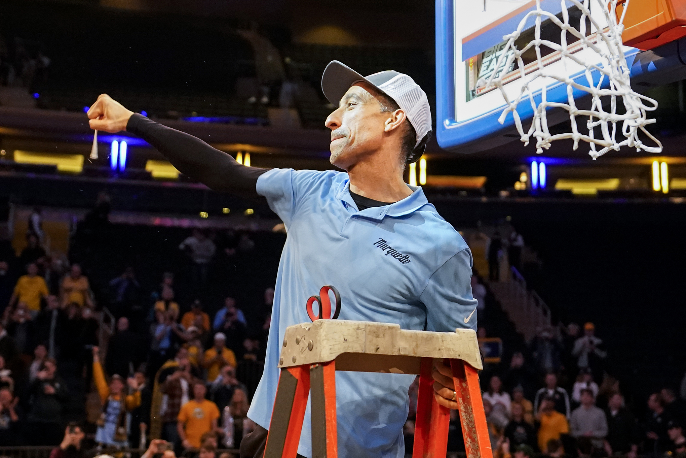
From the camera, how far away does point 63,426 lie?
373 inches

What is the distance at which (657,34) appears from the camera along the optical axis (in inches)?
116

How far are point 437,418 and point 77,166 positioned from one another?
16.1m

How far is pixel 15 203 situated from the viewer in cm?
1583

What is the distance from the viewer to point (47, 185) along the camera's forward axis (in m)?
16.4

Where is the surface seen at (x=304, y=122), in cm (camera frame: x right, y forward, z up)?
(-79, 1667, 219)

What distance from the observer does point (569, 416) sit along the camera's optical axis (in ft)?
33.6

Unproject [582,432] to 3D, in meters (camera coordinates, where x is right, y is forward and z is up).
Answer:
(2.90, 9.80, -2.46)

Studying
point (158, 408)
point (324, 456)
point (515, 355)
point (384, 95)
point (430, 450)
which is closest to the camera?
point (324, 456)

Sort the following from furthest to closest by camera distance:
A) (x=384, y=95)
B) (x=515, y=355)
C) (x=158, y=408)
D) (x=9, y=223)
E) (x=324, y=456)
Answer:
(x=9, y=223)
(x=515, y=355)
(x=158, y=408)
(x=384, y=95)
(x=324, y=456)

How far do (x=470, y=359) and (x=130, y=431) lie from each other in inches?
293

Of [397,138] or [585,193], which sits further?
[585,193]

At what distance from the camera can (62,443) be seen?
7.97m

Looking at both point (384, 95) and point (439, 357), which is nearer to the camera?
point (439, 357)

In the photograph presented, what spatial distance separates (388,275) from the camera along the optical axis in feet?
8.82

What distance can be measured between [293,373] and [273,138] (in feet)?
49.0

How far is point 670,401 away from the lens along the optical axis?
10.7m

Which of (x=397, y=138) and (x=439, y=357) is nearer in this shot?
(x=439, y=357)

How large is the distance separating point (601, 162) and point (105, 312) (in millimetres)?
11507

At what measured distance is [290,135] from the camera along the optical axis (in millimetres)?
16734

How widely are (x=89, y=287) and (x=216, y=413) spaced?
4.77 m

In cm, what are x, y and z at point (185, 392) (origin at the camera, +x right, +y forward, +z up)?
(-178, 914, -184)

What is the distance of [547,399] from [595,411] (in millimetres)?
583
